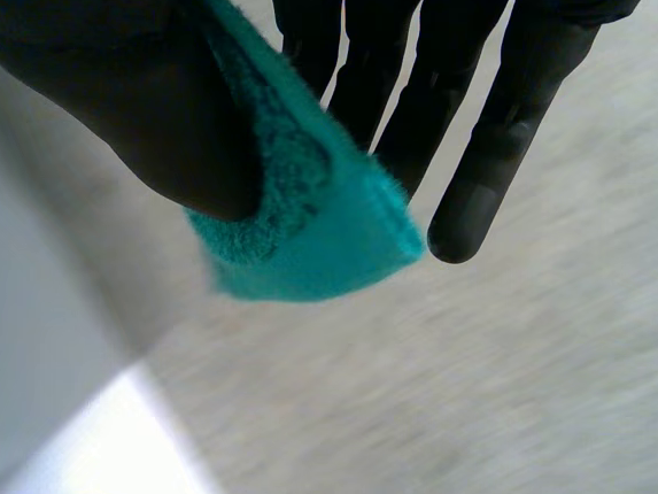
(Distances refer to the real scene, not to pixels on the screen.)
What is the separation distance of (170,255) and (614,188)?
530 mm

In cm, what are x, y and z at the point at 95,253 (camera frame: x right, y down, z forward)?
(-27.2, 0.7, 51.8)

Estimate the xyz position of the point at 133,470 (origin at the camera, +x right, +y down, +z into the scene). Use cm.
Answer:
(-18.7, 21.4, 42.5)

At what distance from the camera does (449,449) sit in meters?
0.556

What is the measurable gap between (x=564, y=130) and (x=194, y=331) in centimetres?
49.4

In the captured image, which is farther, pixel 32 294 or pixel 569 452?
pixel 569 452

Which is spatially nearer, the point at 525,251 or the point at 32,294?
the point at 32,294

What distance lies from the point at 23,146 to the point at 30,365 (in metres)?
0.273

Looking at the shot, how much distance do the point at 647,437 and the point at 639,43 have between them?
1.558 feet

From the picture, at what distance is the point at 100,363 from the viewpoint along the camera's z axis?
46.7cm

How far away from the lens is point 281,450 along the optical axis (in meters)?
0.547

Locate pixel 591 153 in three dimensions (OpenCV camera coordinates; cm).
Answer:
(31.0, -11.0, 53.7)

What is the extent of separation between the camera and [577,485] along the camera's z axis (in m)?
0.566

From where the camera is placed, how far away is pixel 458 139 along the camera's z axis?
0.529 meters

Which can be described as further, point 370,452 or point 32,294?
point 370,452

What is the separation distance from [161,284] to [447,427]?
0.385 m

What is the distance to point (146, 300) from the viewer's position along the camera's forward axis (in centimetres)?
52.5

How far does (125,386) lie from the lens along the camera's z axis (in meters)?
0.489

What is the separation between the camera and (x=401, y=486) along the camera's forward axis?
0.557m

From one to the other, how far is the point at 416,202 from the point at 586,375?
0.979ft

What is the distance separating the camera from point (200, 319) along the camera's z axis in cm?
53.0
